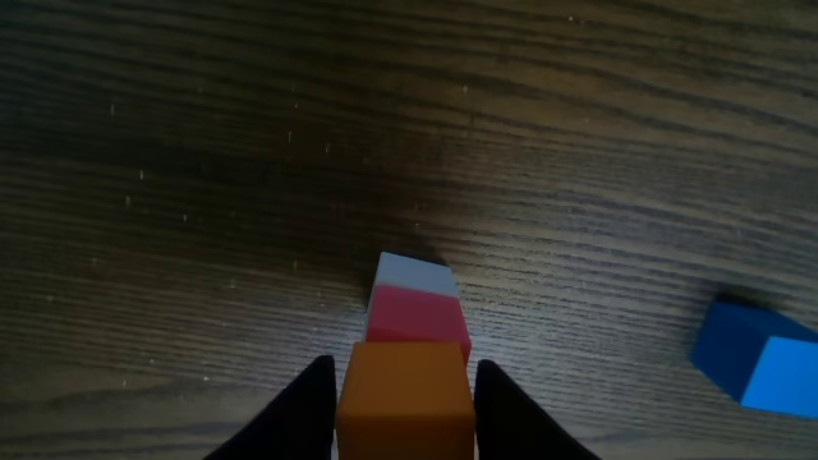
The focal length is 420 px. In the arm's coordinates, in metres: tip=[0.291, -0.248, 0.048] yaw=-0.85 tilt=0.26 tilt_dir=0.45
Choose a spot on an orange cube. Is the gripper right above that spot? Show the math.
Orange cube: pixel (404, 415)
Where the gripper would land: (400, 384)
Error right in the image ≈ 0.000 m
Error up in the image ≈ 0.008 m (measured in the arm's xy plane; from this camera angle, the point appears below the landing spot)
Image right, in the arm's axes = (cos(yaw), sin(yaw)) = (cos(-0.85), sin(-0.85)) = (0.660, -0.751)
Image up, in the arm's axes = (-sin(yaw), cos(yaw)) = (0.751, 0.660)
Move = error right × image right + error up × image up = 0.000 × (0.660, -0.751) + 0.008 × (0.751, 0.660) = (0.006, 0.005) m
Goal = tip + move = (0.291, -0.248) + (0.006, 0.005) = (0.297, -0.243) m
Length of the move = √(0.006² + 0.005²) = 0.008 m
Lined up (within 0.02 m)? 0.008 < 0.02, so yes
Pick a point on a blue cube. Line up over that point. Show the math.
Blue cube: pixel (757, 349)
Where the gripper would land: (400, 384)
Error right in the image ≈ 0.113 m
Error up in the image ≈ -0.009 m (measured in the arm's xy plane; from this camera angle, the point appears above the landing spot)
Image right, in the arm's axes = (cos(yaw), sin(yaw)) = (cos(-0.85), sin(-0.85)) = (0.660, -0.751)
Image up, in the arm's axes = (-sin(yaw), cos(yaw)) = (0.751, 0.660)
Move = error right × image right + error up × image up = 0.113 × (0.660, -0.751) + (-0.009) × (0.751, 0.660) = (0.068, -0.091) m
Goal = tip + move = (0.291, -0.248) + (0.068, -0.091) = (0.359, -0.339) m
Length of the move = √(0.068² + (-0.091)²) = 0.114 m
Lined up before moving (within 0.02 m)? 0.114 ≥ 0.02, so no
